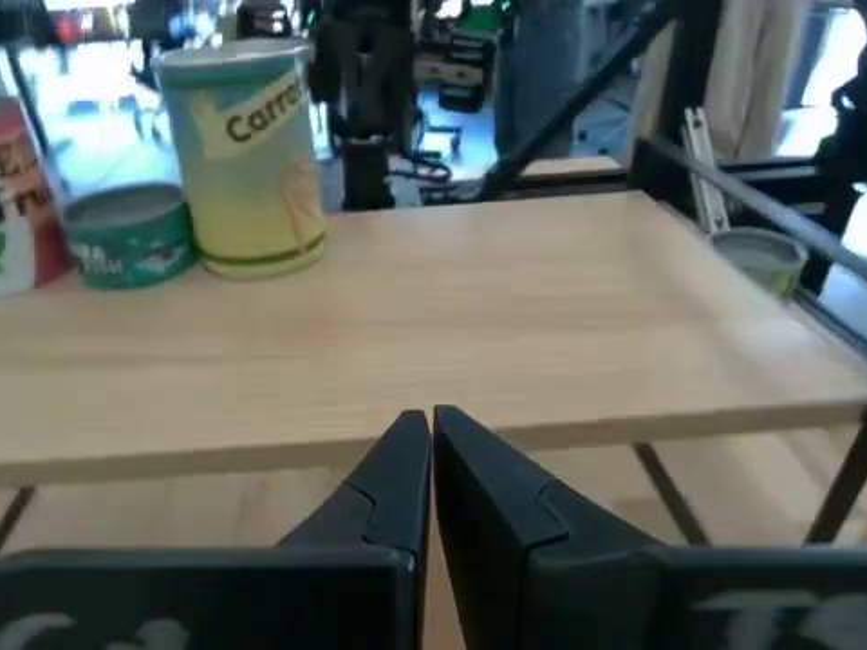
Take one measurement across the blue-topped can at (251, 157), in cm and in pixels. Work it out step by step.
Real span ≈ 5.9 cm
Endpoints: (180, 165), (312, 152)
Span in the image = √((312 − 180)² + (165 − 152)²) = 133 px
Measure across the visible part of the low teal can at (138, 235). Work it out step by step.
Real span ≈ 5.7 cm
Endpoints: (68, 249), (190, 225)
Span in the image = √((190 − 68)² + (249 − 225)²) = 124 px
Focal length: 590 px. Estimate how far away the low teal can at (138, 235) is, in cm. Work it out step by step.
Depth = focal length × real span ÷ span in the image = 590 × 5.7 ÷ 124 = 27.1 cm
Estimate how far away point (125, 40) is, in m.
3.562
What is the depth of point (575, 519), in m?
0.064
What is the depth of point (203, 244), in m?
0.280
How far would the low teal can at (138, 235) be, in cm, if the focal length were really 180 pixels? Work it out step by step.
Depth = focal length × real span ÷ span in the image = 180 × 5.7 ÷ 124 = 8.3 cm
